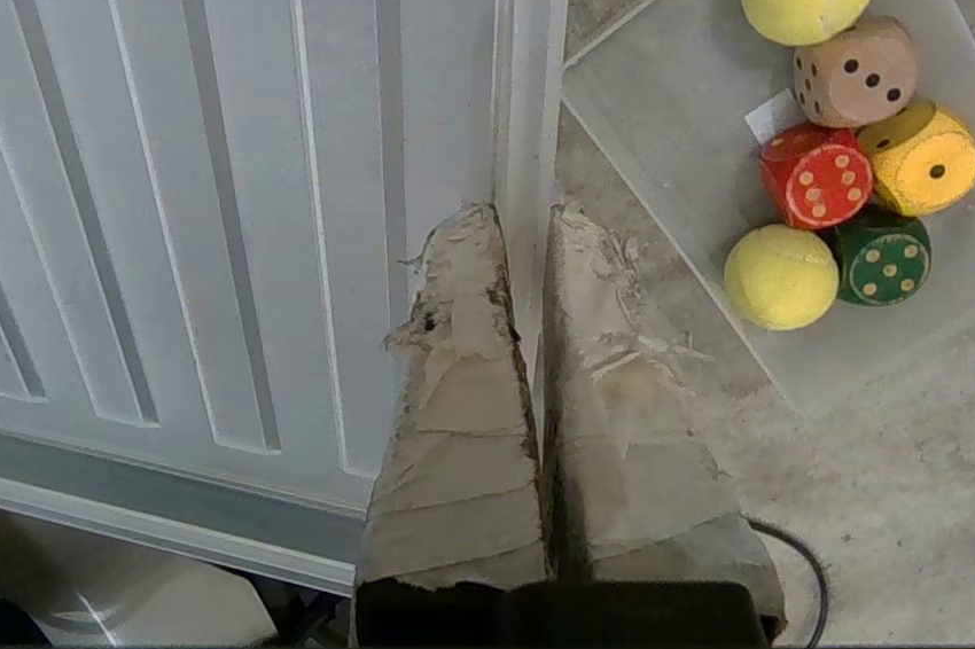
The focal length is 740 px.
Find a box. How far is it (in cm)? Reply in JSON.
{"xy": [677, 72], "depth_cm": 44.3}
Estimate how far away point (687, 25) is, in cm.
43.1
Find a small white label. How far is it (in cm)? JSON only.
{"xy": [773, 115], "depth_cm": 45.0}
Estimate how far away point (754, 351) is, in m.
0.519
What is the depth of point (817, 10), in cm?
36.2
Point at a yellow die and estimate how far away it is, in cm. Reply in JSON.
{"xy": [921, 149], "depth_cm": 39.8}
